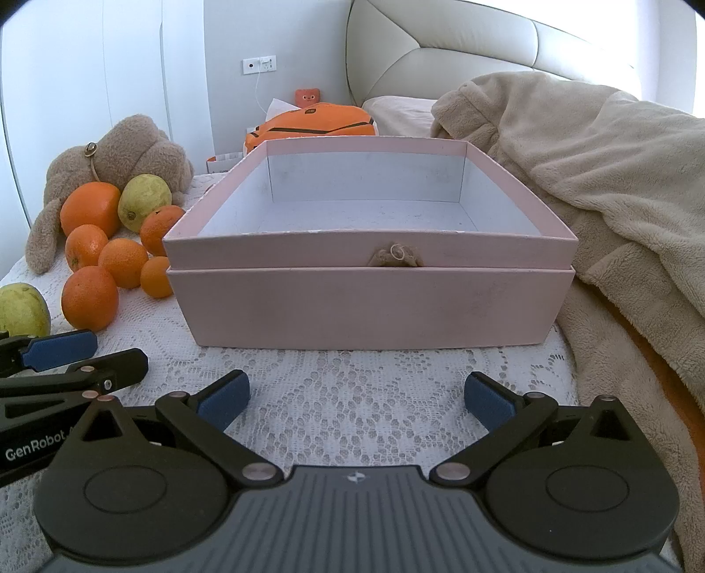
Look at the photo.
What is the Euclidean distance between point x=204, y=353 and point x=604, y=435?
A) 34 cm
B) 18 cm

B)

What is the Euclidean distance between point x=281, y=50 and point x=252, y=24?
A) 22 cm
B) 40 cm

A)

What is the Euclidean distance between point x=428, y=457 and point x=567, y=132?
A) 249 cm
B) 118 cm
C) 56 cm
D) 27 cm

D)

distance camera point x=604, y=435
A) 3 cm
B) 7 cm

B)

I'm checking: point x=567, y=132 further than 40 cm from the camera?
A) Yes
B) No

B)

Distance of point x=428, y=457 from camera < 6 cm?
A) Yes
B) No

B)

